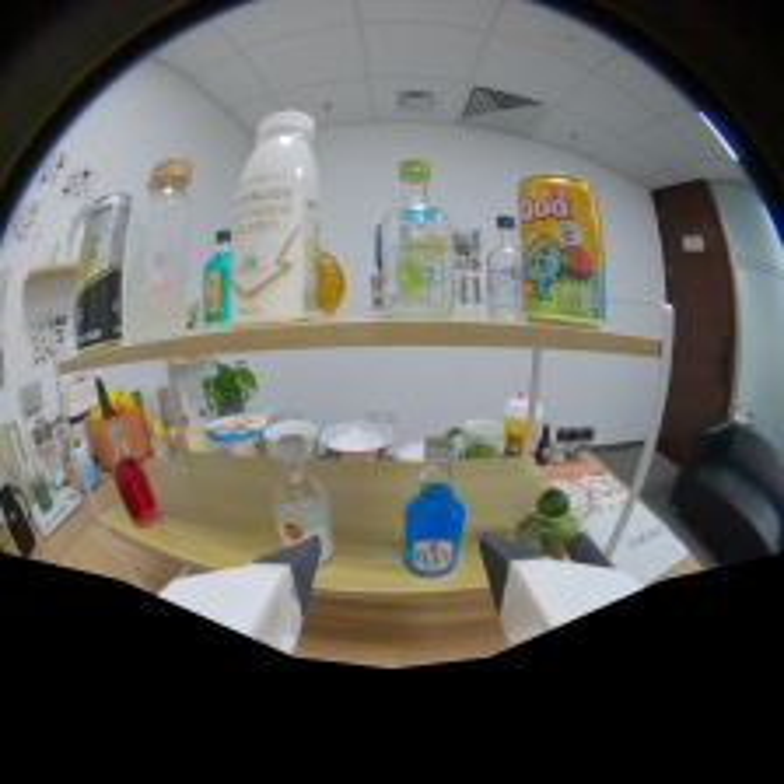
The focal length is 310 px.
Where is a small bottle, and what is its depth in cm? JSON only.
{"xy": [435, 519], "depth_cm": 17.5}
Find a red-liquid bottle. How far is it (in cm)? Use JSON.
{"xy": [145, 505], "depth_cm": 19.8}
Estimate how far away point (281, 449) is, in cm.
17.9
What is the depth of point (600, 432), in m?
2.16
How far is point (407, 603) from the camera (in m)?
0.31
